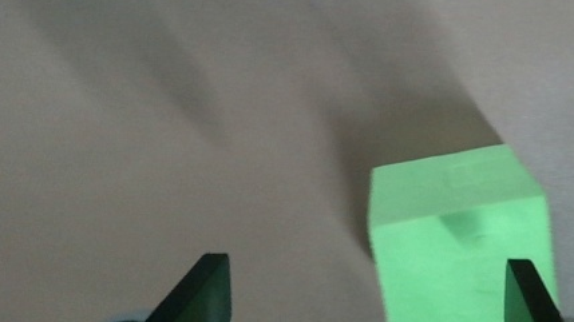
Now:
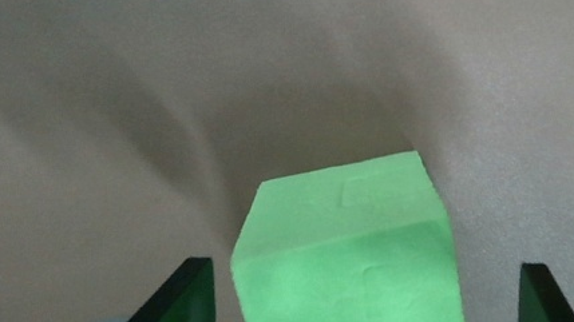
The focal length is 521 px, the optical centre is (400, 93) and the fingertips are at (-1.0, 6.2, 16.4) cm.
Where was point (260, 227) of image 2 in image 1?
[385, 201]
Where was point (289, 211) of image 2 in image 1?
[407, 190]
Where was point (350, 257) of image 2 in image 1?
[464, 227]
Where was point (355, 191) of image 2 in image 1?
[459, 176]
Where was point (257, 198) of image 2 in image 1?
[375, 180]
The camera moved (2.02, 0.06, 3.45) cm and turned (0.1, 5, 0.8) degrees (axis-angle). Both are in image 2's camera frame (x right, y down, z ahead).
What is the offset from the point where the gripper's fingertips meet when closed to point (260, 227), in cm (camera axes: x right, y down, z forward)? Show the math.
In image 1: (385, 201)
Lens distortion: small
Corrected for the turn = (385, 201) rotated by (-0.1, -5, -0.8) degrees = (341, 203)
Disparity in x = 341 - 260 = 81 px
Pixels from centre = 341 - 400 = -59 px
Depth = (focal length · move right - pixels from centre · move ahead) / disparity = (521 · 2.02 - (-59) · 3.45) / 81 = (1052.42 - (-203.55)) / 81 = 1255.97 / 81 = 15.5 cm
Right of the camera = (x - centre x) · depth / focal length = (260 - 400) · 15.5 / 521 = -4.2 cm
Down from the camera = (y - centre y) · depth / focal length = (227 - 93) · 15.5 / 521 = 4.0 cm
Offset = (right, down, depth) - fingertips = (-4.2, 4.0, 15.5) - (-1.0, 6.2, 16.4) = (-3.2, -2.2, -0.9) cm
Between the fingers? no
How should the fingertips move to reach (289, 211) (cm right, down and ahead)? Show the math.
In image 1: (407, 190)
Lens distortion: small
Corrected for the turn = (407, 190) rotated by (-0.1, -5, -0.8) degrees = (363, 191)
Disparity in x = 363 - 289 = 74 px
Pixels from centre = 363 - 400 = -37 px
Depth = (focal length · move right - pixels from centre · move ahead) / disparity = (521 · 2.02 - (-37) · 3.45) / 74 = (1052.42 - (-127.65)) / 74 = 1180.07 / 74 = 15.9 cm
Right of the camera = (x - centre x) · depth / focal length = (289 - 400) · 15.9 / 521 = -3.4 cm
Down from the camera = (y - centre y) · depth / focal length = (211 - 93) · 15.9 / 521 = 3.6 cm
Offset = (right, down, depth) - fingertips = (-3.4, 3.6, 15.9) - (-1.0, 6.2, 16.4) = (-2.4, -2.6, -0.5) cm
Between the fingers? no
